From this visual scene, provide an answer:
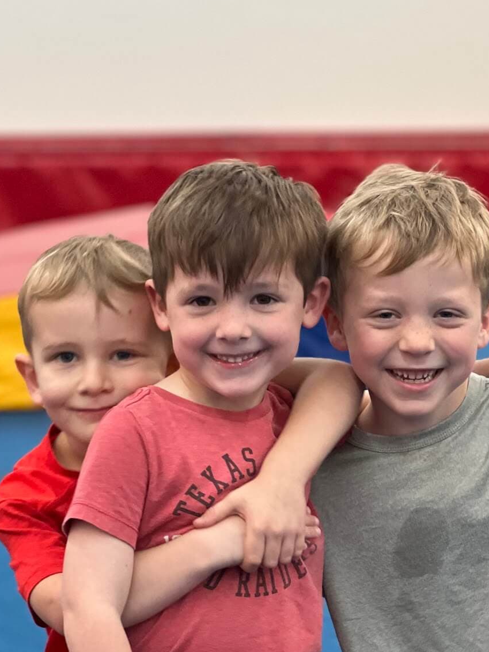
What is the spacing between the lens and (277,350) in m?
1.40

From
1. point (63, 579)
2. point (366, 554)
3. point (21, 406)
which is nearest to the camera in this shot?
point (63, 579)

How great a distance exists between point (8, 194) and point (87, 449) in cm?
480

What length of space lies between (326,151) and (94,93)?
1273 millimetres

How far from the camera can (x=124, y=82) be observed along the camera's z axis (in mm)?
6550

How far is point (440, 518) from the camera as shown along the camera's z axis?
1546mm

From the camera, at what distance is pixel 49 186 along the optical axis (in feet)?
20.0

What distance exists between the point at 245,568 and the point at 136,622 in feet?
0.44

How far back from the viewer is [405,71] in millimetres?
6715

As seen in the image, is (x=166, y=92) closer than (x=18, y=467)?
No

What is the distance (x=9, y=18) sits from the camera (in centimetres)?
641

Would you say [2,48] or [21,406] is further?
[2,48]

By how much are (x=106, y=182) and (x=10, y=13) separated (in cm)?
106

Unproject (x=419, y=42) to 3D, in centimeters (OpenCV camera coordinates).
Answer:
(94, -152, 669)

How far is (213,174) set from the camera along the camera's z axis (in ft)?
4.67

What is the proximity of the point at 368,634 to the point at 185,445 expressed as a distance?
15.2 inches

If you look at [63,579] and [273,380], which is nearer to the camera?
[63,579]

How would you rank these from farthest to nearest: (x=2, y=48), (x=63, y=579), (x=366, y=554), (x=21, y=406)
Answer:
(x=2, y=48)
(x=21, y=406)
(x=366, y=554)
(x=63, y=579)

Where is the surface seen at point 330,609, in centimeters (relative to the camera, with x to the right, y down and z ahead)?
(11, 37, 159)

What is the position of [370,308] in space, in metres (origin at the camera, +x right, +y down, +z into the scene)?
(0.15, -0.02, 1.48)

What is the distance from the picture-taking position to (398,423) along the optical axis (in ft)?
5.18

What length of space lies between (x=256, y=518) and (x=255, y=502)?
0.02m

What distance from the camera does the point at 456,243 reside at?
4.84 ft
